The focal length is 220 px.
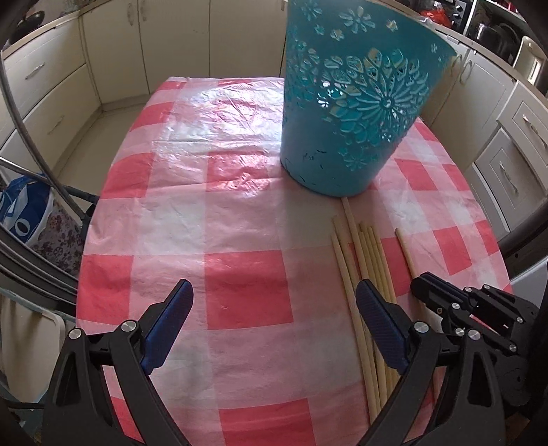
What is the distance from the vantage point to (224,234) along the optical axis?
6.35 inches

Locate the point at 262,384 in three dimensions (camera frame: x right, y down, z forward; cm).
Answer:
(-0.7, 10.1, 10.8)

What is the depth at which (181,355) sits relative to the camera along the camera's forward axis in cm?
11.0

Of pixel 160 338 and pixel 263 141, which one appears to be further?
pixel 263 141

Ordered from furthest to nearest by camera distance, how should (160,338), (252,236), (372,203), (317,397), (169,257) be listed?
(372,203)
(252,236)
(169,257)
(317,397)
(160,338)

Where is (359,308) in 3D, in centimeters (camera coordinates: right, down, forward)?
(4.7, 4.7, 10.6)

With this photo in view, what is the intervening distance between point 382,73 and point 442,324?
16.5cm

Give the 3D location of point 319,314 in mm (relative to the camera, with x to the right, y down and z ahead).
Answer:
(32, 64, 139)

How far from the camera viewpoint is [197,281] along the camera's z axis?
0.14 metres

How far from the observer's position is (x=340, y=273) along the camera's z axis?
0.16 metres

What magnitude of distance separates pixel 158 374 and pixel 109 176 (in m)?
0.19

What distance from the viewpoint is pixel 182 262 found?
144 mm

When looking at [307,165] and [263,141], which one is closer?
[307,165]

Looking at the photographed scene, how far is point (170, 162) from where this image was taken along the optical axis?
0.19 m

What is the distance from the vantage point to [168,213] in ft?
0.53

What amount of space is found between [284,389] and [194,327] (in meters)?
0.07

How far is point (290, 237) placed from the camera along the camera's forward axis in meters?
0.17

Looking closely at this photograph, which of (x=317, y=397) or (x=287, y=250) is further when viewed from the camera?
(x=287, y=250)

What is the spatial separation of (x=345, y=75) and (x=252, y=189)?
120 millimetres

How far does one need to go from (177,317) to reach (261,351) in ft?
0.20

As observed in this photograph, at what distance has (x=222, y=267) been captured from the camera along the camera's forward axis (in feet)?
0.48

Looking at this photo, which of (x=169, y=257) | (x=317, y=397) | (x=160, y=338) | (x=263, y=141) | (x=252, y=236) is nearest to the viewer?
(x=160, y=338)

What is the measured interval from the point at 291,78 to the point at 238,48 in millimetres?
1023
